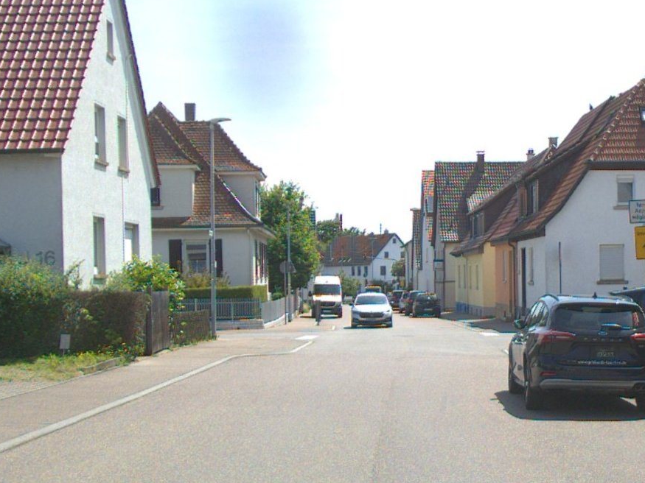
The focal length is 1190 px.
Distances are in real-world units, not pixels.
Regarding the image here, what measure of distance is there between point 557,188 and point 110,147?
24.1 m

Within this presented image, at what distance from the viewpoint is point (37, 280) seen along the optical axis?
25.3 meters

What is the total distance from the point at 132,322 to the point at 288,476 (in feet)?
50.4

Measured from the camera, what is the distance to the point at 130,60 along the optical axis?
112ft

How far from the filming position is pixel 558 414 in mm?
15151

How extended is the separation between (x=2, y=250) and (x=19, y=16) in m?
6.34

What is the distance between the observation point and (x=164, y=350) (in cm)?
2863

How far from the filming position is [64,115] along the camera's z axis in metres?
28.1

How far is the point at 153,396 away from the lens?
18912mm

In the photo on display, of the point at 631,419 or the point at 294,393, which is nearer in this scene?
the point at 631,419

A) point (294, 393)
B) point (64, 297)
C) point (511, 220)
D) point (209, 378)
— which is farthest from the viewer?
point (511, 220)

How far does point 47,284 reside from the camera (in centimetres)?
2544

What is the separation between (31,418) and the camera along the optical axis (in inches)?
602

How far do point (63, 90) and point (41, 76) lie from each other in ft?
2.52

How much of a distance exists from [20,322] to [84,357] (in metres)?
1.42

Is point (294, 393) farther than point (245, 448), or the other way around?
point (294, 393)

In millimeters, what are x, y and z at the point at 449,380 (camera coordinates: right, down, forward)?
(2240, 2354, 20998)

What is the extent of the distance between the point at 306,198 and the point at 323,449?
67752mm

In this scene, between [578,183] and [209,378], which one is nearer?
[209,378]

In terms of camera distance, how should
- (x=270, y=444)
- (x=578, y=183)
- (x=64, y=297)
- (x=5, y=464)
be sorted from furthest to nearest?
(x=578, y=183)
(x=64, y=297)
(x=270, y=444)
(x=5, y=464)

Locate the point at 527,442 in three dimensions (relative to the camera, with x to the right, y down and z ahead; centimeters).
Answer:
(213, 201, 1223)

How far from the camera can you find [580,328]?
1496cm

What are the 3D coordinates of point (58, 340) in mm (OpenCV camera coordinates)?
(-5297, 1938, 25064)
